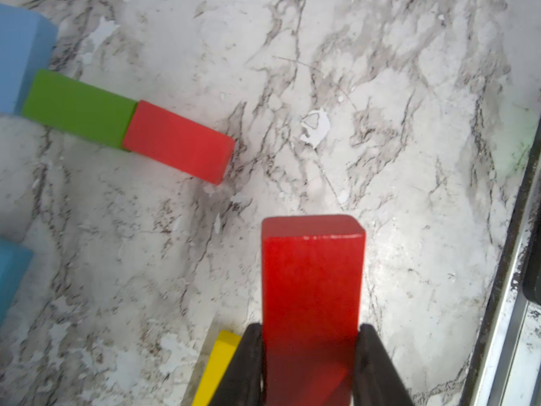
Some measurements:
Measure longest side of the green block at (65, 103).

6.0 centimeters

